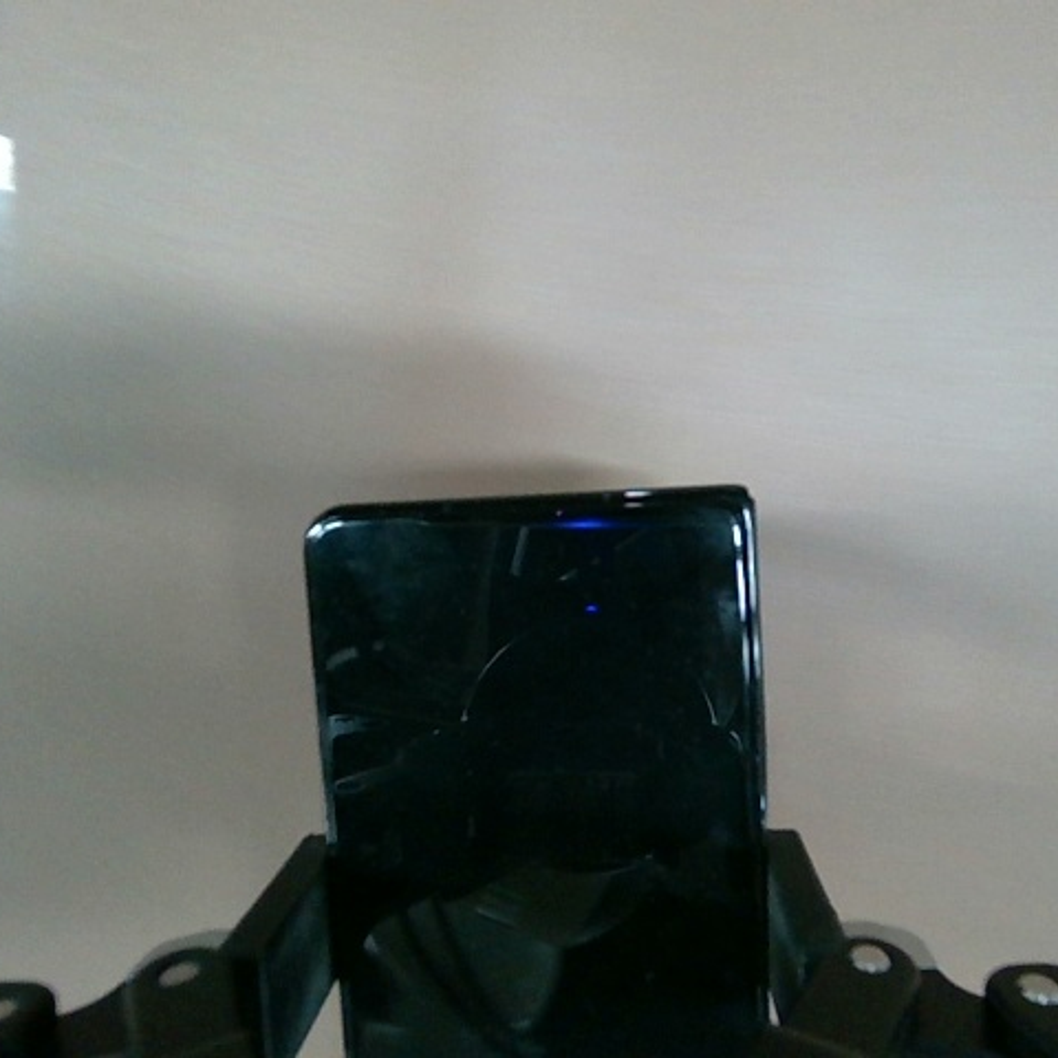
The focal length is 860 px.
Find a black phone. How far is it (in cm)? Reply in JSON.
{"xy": [536, 662], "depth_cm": 13.3}
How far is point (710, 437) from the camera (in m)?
0.182
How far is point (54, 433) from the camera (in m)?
0.173
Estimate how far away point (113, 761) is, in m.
0.186
